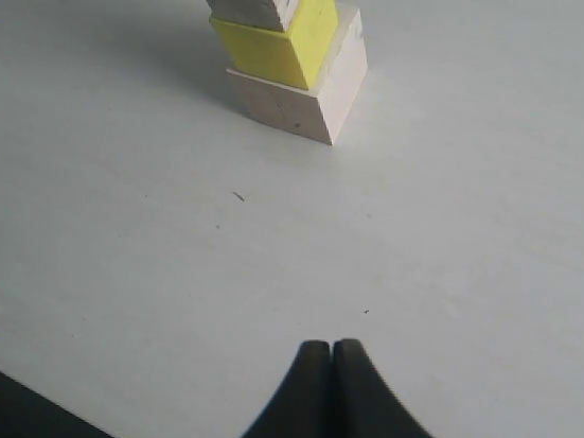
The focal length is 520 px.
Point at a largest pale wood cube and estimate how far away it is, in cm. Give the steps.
Location: (313, 114)
Edges: (256, 120), (366, 56)
Span in the image = √((366 - 256)² + (120 - 56)²) = 127 px
Actual span ≈ 10.9 cm
Distance = focal length · actual span / span in the image = 520 · 10.9 / 127 = 44.6 cm
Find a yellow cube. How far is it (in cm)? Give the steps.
Location: (287, 57)
Edges: (232, 58), (331, 40)
Span in the image = √((331 - 232)² + (58 - 40)²) = 101 px
Actual span ≈ 7.2 cm
Distance = focal length · actual span / span in the image = 520 · 7.2 / 101 = 37.1 cm
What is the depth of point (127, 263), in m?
0.455
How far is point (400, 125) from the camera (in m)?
0.446
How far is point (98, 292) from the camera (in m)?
0.452
